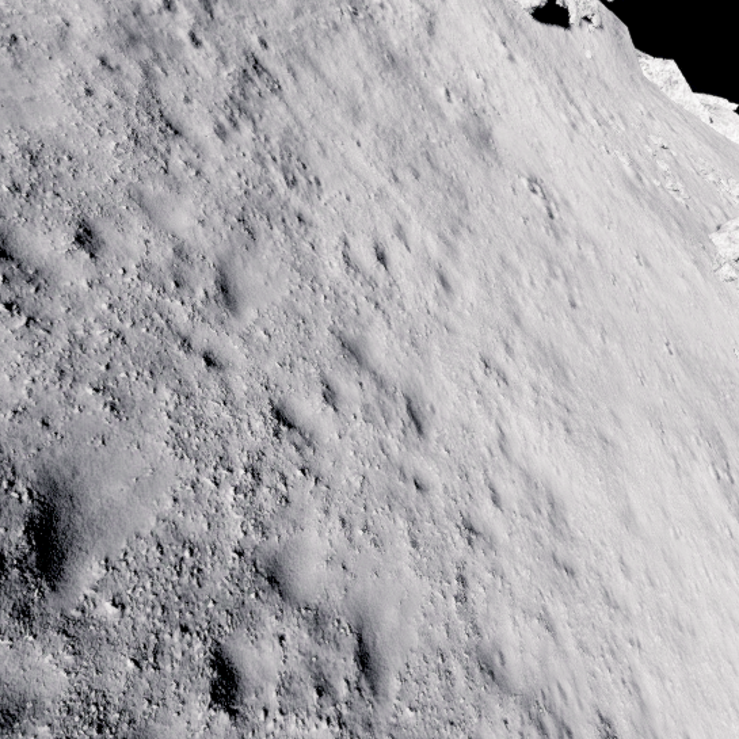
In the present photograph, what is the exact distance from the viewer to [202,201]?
25.0 ft

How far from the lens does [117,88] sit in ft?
24.8

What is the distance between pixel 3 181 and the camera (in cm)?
564

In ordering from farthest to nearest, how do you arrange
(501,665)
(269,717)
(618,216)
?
(618,216) → (501,665) → (269,717)

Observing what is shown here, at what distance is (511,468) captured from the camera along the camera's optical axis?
9485 millimetres

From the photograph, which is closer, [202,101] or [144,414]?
[144,414]

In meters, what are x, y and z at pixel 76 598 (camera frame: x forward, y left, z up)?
(4.30, 2.85, -2.23)

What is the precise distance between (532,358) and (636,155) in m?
20.7

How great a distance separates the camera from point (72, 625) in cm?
420

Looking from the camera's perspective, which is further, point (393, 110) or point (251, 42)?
point (393, 110)

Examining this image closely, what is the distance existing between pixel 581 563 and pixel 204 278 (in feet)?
31.3

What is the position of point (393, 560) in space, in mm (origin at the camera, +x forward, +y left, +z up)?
(6774, -388, -2978)

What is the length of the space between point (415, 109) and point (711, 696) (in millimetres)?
17743

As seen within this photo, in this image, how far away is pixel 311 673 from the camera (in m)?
5.35

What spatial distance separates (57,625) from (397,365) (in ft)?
20.9

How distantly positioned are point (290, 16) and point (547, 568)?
1592 cm

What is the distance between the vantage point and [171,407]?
5.74 metres

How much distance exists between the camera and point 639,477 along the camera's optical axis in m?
11.8

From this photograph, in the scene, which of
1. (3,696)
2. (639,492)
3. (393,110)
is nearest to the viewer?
(3,696)

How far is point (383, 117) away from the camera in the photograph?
13.0 m

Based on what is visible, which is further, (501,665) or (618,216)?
(618,216)

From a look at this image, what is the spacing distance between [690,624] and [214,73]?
1678 centimetres

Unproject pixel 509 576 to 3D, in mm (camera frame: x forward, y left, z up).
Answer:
(8068, -2616, -3870)
